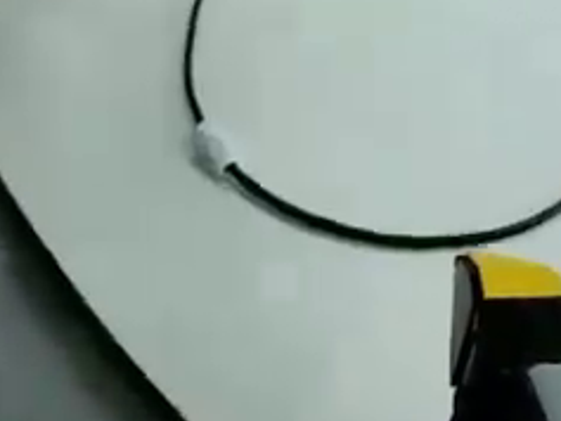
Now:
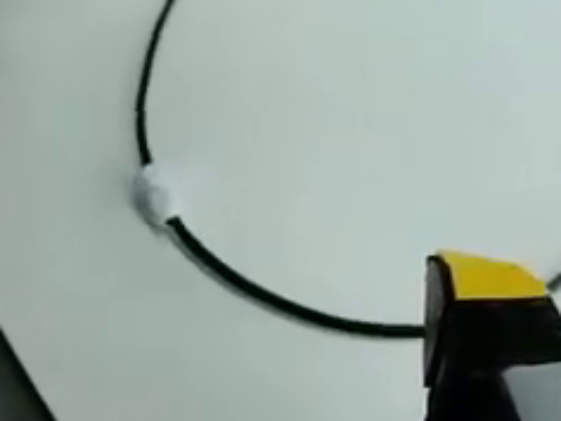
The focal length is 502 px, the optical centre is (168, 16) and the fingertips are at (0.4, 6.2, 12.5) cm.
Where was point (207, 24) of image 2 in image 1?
[238, 7]
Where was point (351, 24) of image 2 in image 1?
out of view
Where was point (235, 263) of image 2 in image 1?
[289, 197]
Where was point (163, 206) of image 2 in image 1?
[220, 155]
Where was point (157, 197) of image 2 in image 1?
[214, 146]
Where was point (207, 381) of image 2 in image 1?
[275, 303]
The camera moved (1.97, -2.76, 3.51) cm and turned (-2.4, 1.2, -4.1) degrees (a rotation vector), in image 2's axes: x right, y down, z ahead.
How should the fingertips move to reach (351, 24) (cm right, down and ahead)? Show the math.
Match in image 1: out of view, so can't triangulate
Estimated depth ≈ 33.4 cm
Right of the camera ≈ 12.7 cm
Down from the camera ≈ 0.6 cm
From the fingertips = (right, down, depth) - fingertips = (12.7, 0.6, 33.4) - (0.4, 6.2, 12.5) = (12.3, -5.6, 20.9) cm
Would the fingertips close on that exact spot? no
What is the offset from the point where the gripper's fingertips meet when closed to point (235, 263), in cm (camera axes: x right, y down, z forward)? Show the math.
Match in image 1: (289, 197)
Lens distortion: too large to triangulate
Estimated depth ≈ 22.2 cm
Right of the camera ≈ 3.2 cm
Down from the camera ≈ 12.0 cm
From the fingertips = (right, down, depth) - fingertips = (3.2, 12.0, 22.2) - (0.4, 6.2, 12.5) = (2.8, 5.8, 9.7) cm
Would the fingertips close on that exact spot? no
